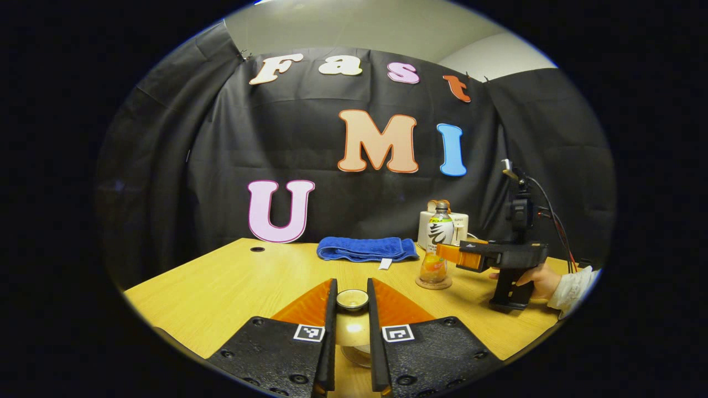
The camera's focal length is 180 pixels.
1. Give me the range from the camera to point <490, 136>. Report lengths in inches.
About 29.1 inches.
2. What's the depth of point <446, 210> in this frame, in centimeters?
About 34.1 centimeters.
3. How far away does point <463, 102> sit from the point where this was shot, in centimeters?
About 81.8 centimeters.
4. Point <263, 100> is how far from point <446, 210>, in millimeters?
About 944 millimeters.
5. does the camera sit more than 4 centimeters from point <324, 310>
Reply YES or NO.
YES.
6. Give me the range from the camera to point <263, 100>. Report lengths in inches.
About 26.2 inches.
